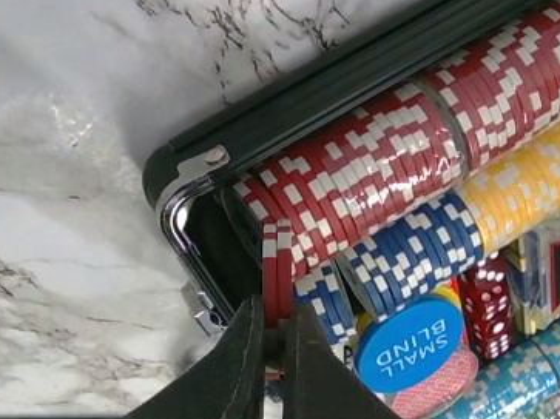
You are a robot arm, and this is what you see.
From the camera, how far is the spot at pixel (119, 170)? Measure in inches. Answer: 7.6 in
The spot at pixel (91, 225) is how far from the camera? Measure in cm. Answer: 20.0 cm
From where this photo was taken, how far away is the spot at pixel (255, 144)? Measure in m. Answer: 0.170 m
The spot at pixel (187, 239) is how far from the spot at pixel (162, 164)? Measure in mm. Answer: 23 mm
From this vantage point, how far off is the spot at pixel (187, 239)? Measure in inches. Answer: 6.8 in
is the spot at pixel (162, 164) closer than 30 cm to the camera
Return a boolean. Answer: true
